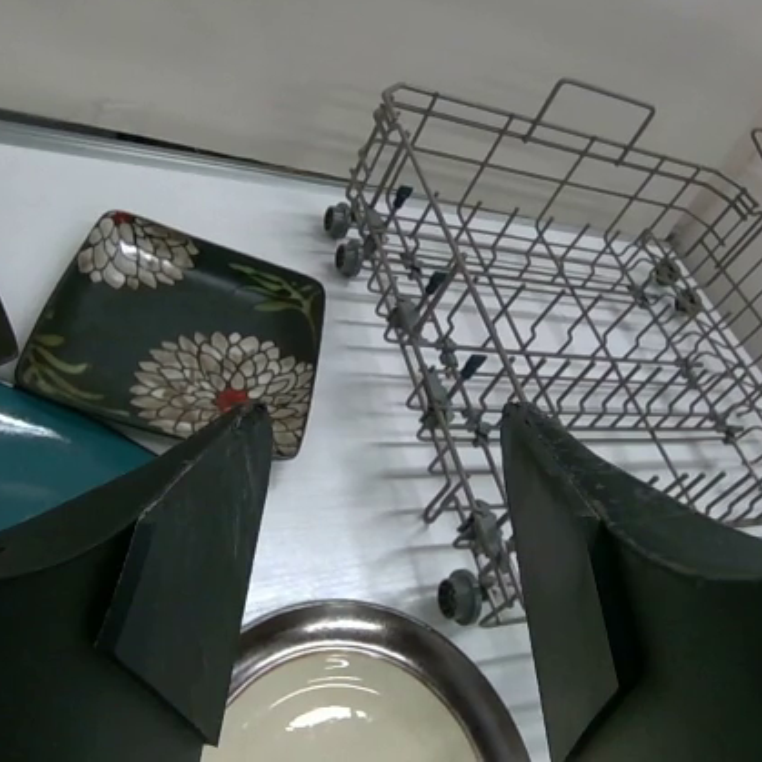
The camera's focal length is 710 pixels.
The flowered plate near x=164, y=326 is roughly 191 mm across.
